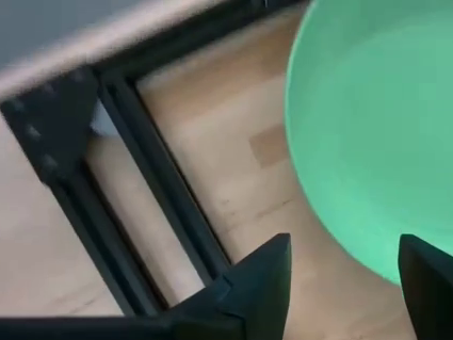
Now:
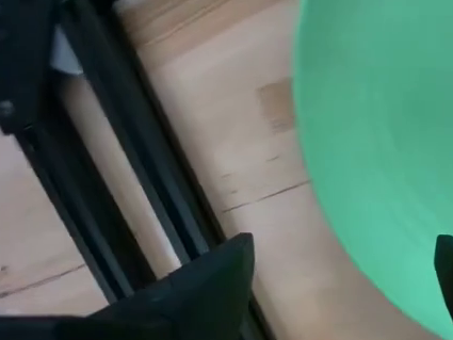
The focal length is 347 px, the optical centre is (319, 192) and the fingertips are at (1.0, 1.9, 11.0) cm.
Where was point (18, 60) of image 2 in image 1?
[63, 126]
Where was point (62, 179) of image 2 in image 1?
[90, 218]
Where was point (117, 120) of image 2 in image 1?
[147, 168]
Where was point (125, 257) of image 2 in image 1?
[142, 278]
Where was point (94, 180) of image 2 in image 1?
[113, 220]
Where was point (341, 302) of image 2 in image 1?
[322, 290]
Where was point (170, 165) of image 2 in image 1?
[186, 197]
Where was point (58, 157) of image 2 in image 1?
[88, 200]
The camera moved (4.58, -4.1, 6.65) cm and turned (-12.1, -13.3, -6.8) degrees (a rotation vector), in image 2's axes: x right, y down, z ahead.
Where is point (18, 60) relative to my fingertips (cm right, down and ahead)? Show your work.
Same point in image 1: (63, 126)
Lens distortion: small
With the camera's turn undone = (63, 126) rotated by (12.1, 13.3, 6.8) degrees = (171, 35)
Shift in x = 171 − 18 = 153 px
Pixels from centre = 171 − 319 = -148 px
Depth = (focal length × move right − pixels from centre × move ahead) ÷ shift = (347 × 4.58 − (-148) × 6.65) ÷ 153 = (1589.26 − (-984.2)) ÷ 153 = 2573.46 ÷ 153 = 16.8 cm
Right of the camera ≈ -14.8 cm
Down from the camera ≈ -6.5 cm
From the fingertips = (right, down, depth) − fingertips = (-14.8, -6.5, 16.8) − (1.0, 1.9, 11.0) = (-15.8, -8.4, 5.8) cm
Would the fingertips close on that exact spot? no
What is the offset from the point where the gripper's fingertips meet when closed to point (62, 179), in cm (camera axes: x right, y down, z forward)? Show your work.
Same point in image 1: (90, 218)
Lens distortion: small
With the camera's turn undone = (90, 218) rotated by (12.1, 13.3, 6.8) degrees = (193, 125)
Shift in x = 193 − 62 = 131 px
Pixels from centre = 193 − 319 = -126 px
Depth = (focal length × move right − pixels from centre × move ahead) ÷ shift = (347 × 4.58 − (-126) × 6.65) ÷ 131 = (1589.26 − (-837.9)) ÷ 131 = 2427.16 ÷ 131 = 18.5 cm
Right of the camera ≈ -13.9 cm
Down from the camera ≈ -0.7 cm
From the fingertips = (right, down, depth) − fingertips = (-13.9, -0.7, 18.5) − (1.0, 1.9, 11.0) = (-14.9, -2.6, 7.5) cm
Would the fingertips close on that exact spot? no
